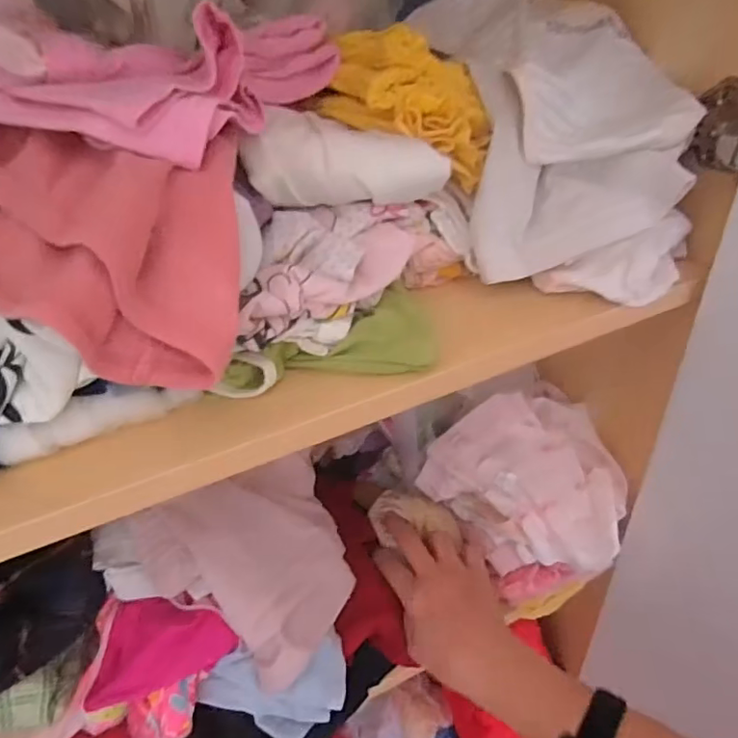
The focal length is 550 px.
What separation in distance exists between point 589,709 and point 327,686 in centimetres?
19.9

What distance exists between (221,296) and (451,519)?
38.2cm

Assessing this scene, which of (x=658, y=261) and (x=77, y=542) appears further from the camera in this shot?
(x=77, y=542)

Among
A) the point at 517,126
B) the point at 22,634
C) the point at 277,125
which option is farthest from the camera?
the point at 22,634

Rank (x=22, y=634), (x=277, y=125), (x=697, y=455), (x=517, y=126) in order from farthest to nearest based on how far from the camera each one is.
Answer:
1. (x=697, y=455)
2. (x=22, y=634)
3. (x=517, y=126)
4. (x=277, y=125)

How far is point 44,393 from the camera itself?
0.254m

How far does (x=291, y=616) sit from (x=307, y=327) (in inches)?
9.37

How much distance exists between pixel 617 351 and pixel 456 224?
0.246 metres

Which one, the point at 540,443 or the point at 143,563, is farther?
the point at 540,443

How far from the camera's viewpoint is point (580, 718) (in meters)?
0.367

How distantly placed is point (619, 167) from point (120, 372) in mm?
313

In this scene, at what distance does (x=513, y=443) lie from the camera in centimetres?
52.8

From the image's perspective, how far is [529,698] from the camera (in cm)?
38.8

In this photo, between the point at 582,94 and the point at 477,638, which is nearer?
the point at 582,94

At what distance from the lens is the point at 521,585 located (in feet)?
1.633

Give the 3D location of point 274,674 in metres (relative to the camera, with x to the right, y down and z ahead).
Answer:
(-0.071, 0.230, 0.408)

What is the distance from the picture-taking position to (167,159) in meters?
0.249

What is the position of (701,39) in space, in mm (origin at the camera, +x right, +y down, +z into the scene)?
(217, -215, 359)

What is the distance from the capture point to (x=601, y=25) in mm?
360

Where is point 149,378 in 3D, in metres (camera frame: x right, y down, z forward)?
(-0.096, 0.004, 0.240)

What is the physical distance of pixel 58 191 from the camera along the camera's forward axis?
235 millimetres

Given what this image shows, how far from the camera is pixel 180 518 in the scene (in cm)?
40.5

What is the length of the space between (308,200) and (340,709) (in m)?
0.388
